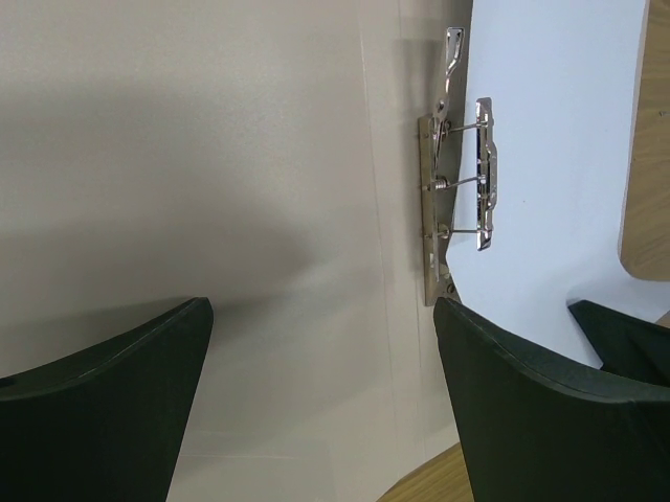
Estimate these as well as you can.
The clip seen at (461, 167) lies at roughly 0.208 m from the camera.
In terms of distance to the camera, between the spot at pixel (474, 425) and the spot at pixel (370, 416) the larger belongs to the spot at pixel (370, 416).
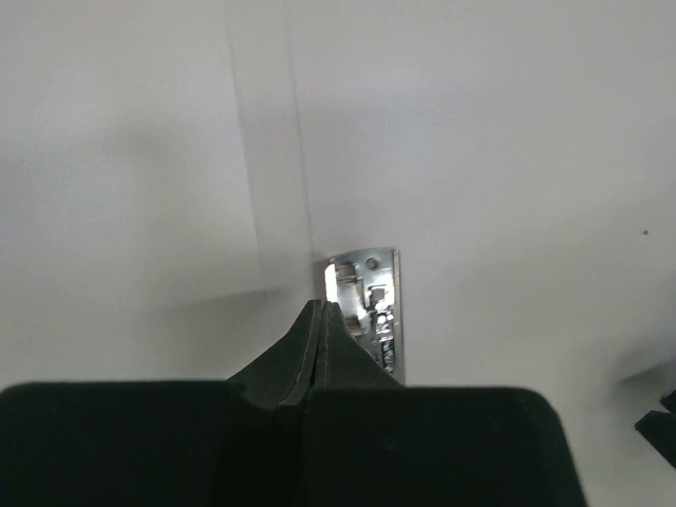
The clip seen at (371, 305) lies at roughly 0.182 m from the camera.
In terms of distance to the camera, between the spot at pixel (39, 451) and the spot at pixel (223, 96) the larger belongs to the spot at pixel (223, 96).
